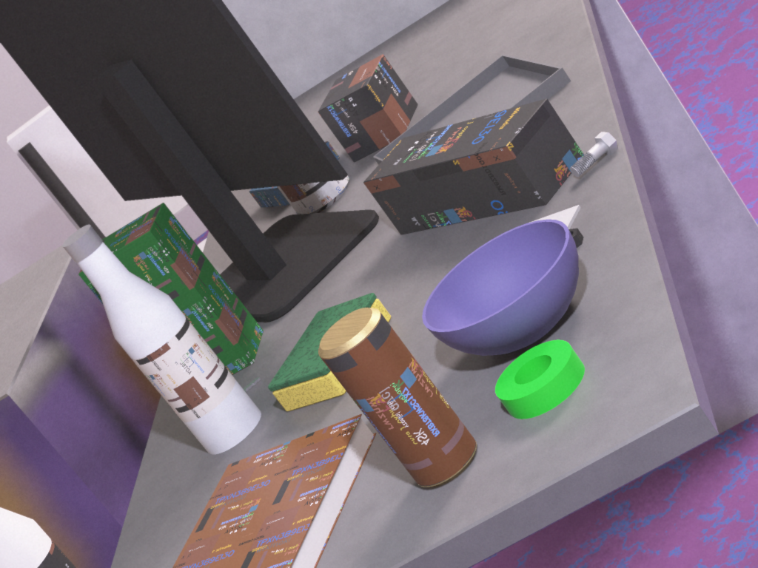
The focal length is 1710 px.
Measured from the camera, the monitor near (189,128) is 1.73m away.
The can near (397,397) lies at a distance from the monitor near (189,128) of about 0.62m.
Between the can near (397,397) and the bolt near (595,153), the one more in the foreground is the can.
From the viewpoint of this photo, the box near (475,168) is 1.56m away.
Seen from the camera, pixel (4,439) lies at a depth of 2.93m.
Pixel (708,260) lies at roughly 2.48m from the camera.
